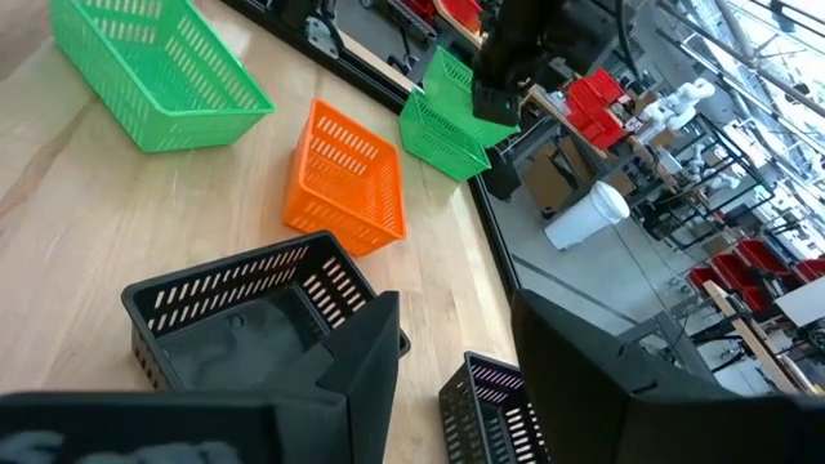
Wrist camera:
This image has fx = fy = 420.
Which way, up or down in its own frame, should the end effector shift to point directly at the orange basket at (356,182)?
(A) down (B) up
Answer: A
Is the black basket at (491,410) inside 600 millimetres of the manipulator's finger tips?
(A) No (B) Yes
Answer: B
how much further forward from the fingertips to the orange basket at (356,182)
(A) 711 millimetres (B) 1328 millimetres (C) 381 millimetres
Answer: C
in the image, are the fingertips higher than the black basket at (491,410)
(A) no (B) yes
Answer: B
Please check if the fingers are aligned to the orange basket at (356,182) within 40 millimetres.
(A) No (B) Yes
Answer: A
